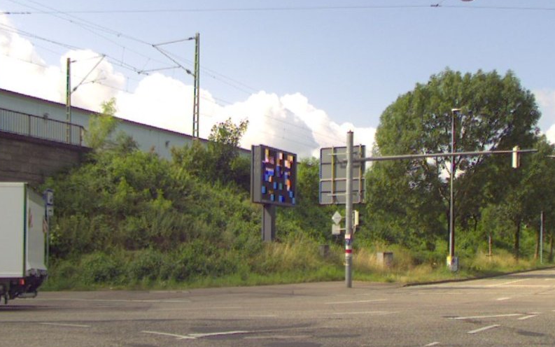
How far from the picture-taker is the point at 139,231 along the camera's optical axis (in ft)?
94.2

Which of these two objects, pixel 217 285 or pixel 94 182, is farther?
pixel 94 182

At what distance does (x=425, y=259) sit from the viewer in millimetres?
47493

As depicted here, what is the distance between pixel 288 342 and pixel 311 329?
5.72ft

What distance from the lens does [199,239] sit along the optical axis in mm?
30176

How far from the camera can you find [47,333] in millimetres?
10775

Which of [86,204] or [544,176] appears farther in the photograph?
[544,176]

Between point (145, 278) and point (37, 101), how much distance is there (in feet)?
145

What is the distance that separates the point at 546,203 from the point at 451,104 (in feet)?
102

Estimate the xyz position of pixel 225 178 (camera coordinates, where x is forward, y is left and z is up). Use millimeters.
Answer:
(41475, 3131, -298)

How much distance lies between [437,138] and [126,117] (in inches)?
1653

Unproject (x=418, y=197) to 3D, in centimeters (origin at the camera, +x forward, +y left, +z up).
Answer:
(4349, -867, -148)

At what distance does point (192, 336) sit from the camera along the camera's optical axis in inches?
409

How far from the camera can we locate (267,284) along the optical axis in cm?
2836

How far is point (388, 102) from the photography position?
155 ft

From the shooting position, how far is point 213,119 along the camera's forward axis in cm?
4339

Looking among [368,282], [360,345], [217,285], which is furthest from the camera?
[368,282]

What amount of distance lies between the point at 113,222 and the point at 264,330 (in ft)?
61.8

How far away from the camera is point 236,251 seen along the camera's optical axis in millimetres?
31013

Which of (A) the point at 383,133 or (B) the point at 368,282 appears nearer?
(B) the point at 368,282

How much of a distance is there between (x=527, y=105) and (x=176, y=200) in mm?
23519

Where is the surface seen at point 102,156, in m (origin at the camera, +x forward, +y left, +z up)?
(33.84, 8.58, 0.79)

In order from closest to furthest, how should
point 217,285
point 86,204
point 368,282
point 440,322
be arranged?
point 440,322
point 217,285
point 86,204
point 368,282
